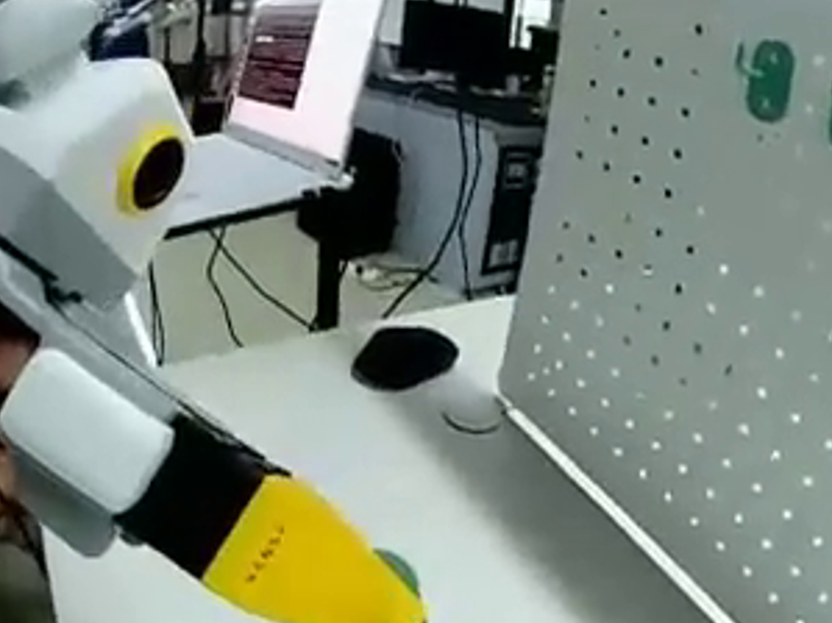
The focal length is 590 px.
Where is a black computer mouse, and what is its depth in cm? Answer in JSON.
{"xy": [404, 354], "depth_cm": 55.1}
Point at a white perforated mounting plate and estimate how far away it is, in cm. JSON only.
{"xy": [733, 376], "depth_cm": 29.3}
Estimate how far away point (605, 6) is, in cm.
30.8
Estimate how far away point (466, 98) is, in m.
2.524
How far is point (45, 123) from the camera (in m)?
0.118
